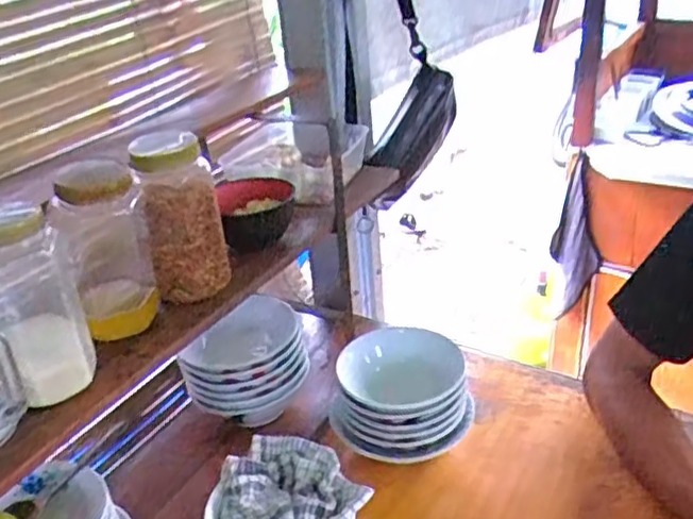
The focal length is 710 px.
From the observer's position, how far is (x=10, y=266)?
533 mm

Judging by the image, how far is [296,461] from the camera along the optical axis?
2.602 ft

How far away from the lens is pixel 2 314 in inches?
21.13

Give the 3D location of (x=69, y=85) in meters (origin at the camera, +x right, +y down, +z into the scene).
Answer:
(-0.330, -0.207, 0.847)

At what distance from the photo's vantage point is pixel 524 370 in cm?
101.9

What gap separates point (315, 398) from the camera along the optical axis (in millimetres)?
1064

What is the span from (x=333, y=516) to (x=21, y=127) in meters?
0.59

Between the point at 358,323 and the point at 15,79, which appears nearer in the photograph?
the point at 15,79

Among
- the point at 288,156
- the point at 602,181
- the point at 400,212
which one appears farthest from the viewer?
the point at 400,212

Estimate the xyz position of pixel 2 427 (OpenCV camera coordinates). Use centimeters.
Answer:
(-25.5, 12.4, 52.6)

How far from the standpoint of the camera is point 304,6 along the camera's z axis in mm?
869

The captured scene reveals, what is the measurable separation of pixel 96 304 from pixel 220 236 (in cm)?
14.1

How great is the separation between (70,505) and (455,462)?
442 millimetres

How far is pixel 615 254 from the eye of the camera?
6.236 ft

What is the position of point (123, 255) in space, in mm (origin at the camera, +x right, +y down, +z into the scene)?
(-199, -3, 635)

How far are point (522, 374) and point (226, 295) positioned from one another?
1.598ft

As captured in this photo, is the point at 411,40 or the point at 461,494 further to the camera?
the point at 411,40

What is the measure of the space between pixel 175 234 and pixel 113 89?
279 millimetres

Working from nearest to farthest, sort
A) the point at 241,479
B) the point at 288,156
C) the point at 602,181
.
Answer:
the point at 241,479 < the point at 288,156 < the point at 602,181

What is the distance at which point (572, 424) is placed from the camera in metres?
0.92

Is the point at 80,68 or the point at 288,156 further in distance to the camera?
the point at 288,156

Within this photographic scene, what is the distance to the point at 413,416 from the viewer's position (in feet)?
2.70

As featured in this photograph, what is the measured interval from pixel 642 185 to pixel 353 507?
115.3 cm
